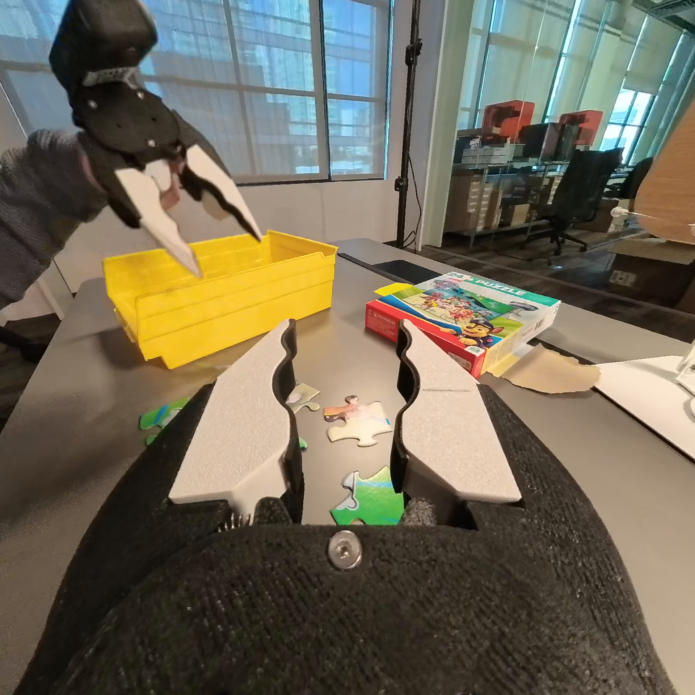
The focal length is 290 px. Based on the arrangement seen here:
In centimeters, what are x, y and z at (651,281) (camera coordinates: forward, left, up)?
(216.4, -225.7, 49.0)

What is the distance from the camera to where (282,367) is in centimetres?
10.1

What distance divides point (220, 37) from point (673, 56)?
275.23 inches

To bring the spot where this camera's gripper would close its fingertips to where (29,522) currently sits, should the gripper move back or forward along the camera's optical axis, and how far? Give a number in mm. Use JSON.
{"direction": "forward", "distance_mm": 56}

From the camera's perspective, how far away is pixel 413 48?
0.740 meters

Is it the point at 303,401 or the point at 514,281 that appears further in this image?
the point at 514,281

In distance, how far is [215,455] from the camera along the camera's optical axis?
0.233 feet

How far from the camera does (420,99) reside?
114.76 inches

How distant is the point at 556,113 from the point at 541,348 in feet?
19.313

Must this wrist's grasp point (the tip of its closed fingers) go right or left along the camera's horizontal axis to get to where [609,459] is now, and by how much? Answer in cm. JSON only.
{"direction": "right", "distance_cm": 22.0}

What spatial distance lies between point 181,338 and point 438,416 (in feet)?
1.151

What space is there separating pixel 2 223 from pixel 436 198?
3.764 meters

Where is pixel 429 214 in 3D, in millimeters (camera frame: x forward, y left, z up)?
(3527, -992, 1609)

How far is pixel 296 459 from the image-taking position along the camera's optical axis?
0.079 m

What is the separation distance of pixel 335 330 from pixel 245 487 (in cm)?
38.1

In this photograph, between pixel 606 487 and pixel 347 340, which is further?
pixel 347 340

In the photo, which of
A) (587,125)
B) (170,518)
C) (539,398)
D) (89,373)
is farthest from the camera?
(587,125)

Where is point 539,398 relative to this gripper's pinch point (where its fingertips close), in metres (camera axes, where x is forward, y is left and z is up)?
(0.154, -0.202, -0.067)

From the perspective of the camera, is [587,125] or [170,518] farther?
[587,125]

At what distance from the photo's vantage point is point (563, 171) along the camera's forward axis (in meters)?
3.881

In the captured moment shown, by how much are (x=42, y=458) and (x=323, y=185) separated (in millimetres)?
3281

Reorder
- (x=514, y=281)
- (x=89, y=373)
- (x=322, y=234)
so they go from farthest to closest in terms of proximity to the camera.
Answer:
(x=322, y=234), (x=514, y=281), (x=89, y=373)

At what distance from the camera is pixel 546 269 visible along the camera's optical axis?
284.5 centimetres

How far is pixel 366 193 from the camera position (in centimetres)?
330.1

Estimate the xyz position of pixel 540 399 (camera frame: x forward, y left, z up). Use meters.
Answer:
(0.307, -0.203, -0.055)

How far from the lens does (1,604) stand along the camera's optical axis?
0.560 ft

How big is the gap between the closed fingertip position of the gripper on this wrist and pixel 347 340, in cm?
26.3
